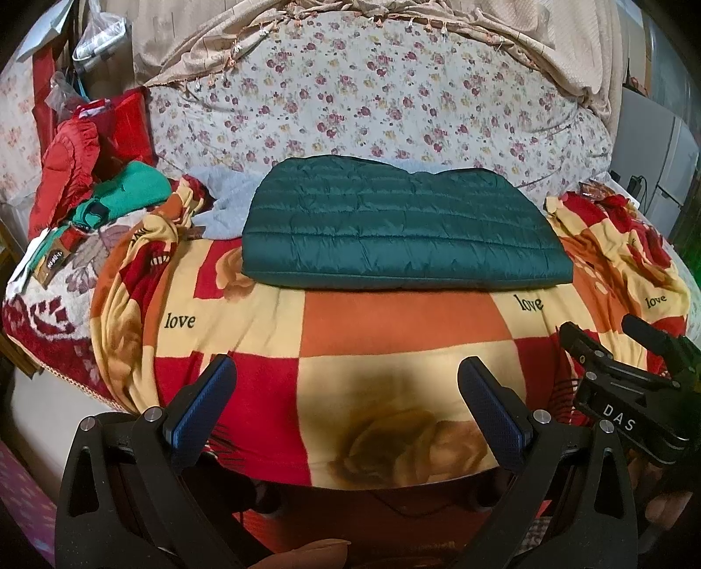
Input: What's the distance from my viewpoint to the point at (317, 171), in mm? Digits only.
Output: 389
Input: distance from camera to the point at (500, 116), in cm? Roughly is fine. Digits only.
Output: 55
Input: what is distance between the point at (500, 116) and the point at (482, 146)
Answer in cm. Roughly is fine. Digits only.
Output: 13
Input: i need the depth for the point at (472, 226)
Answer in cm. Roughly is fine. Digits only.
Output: 30
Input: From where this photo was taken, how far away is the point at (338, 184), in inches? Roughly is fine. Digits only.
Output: 14
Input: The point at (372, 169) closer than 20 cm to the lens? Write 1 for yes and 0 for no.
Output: 0
